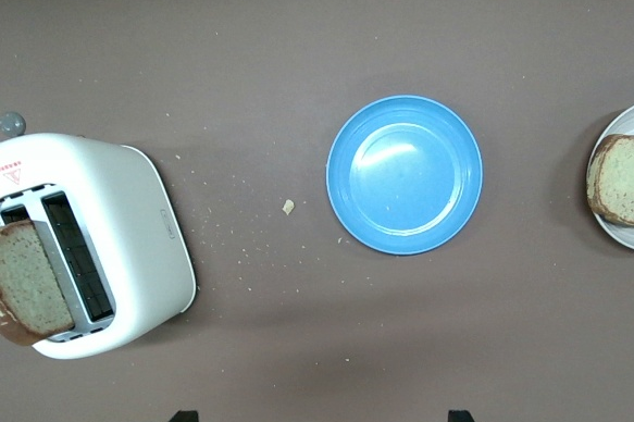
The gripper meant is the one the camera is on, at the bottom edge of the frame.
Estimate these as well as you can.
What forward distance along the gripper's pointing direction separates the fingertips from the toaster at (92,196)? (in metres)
about 0.246m
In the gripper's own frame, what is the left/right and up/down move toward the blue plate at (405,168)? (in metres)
right 0.079m, then up 0.147m
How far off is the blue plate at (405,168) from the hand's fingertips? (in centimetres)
about 42.8cm
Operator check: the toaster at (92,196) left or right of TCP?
left
